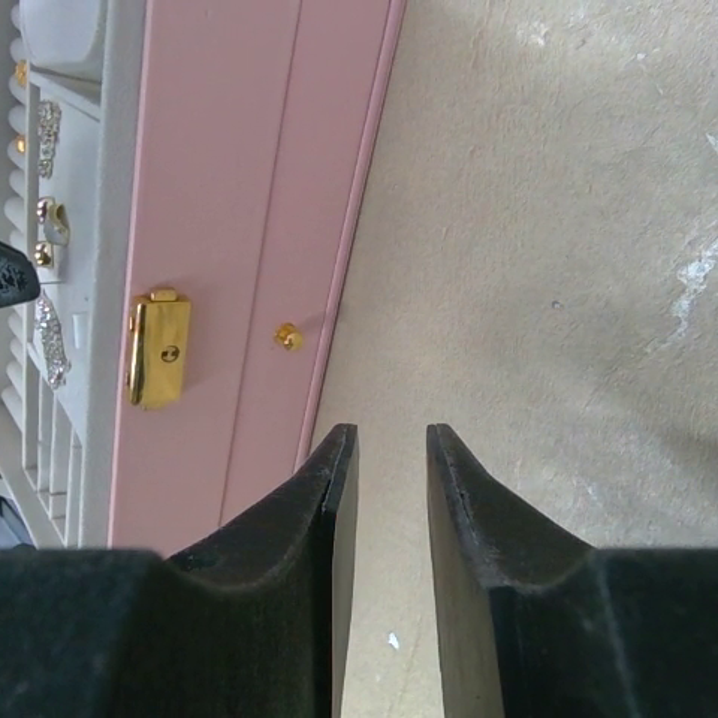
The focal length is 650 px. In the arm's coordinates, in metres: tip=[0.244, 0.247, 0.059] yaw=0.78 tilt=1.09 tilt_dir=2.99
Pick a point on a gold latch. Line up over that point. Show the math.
Gold latch: pixel (163, 310)
Going straight down, the gripper lands at: (523, 412)
Error right in the image ≈ -0.071 m
Error up in the image ≈ 0.028 m
Image right, in the arm's axes = (cos(yaw), sin(yaw)) = (cos(0.78), sin(0.78)) = (0.711, 0.703)
Image up, in the arm's axes = (-sin(yaw), cos(yaw)) = (-0.703, 0.711)
Move = error right · image right + error up · image up = -0.071 · (0.711, 0.703) + 0.028 · (-0.703, 0.711) = (-0.070, -0.030) m
Goal = tip + move = (0.244, 0.247) + (-0.070, -0.030) = (0.174, 0.217) m
Length of the move = √((-0.070)² + (-0.030)²) = 0.076 m
Lined up already (within 0.02 m)? 0.076 ≥ 0.02, so no
